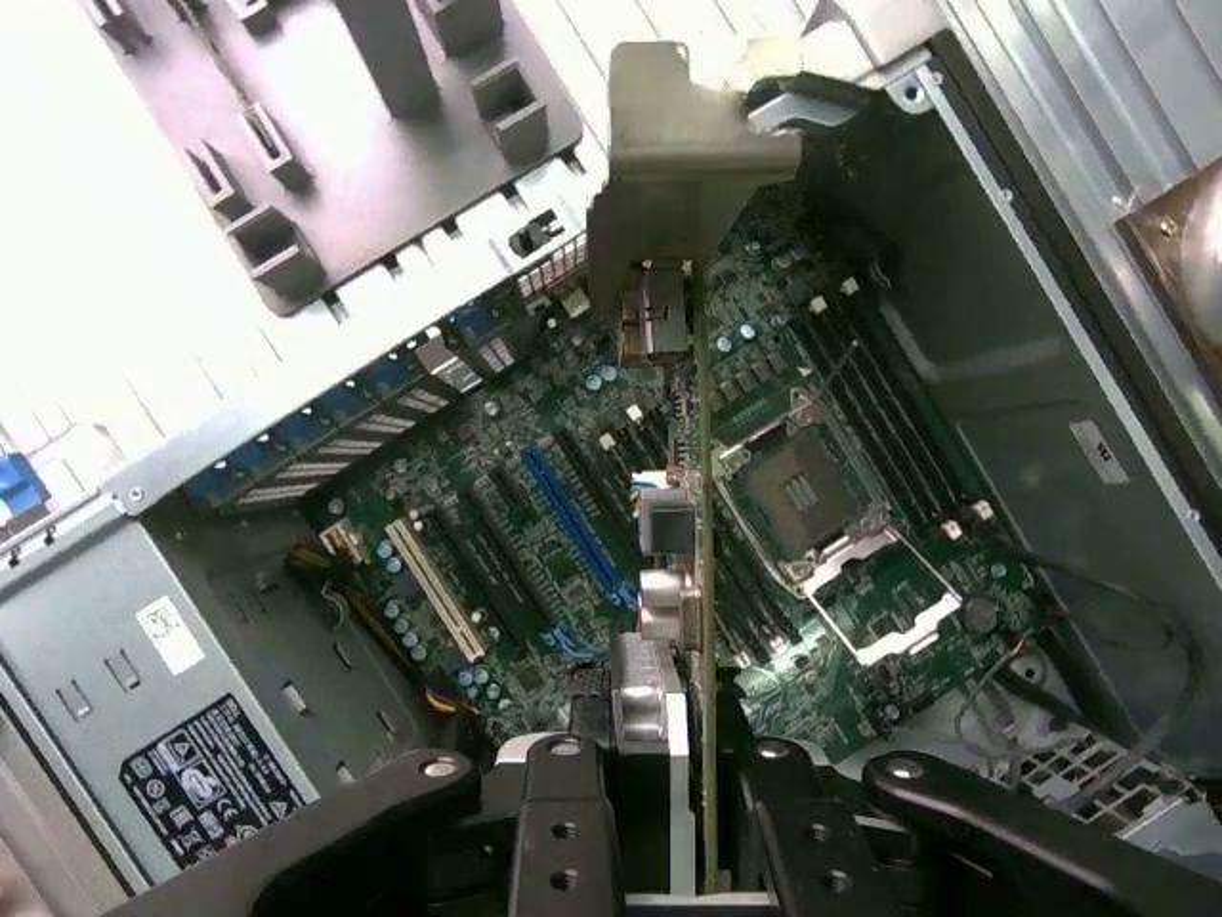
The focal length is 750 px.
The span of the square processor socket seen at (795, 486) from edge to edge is 4.9 centimeters.
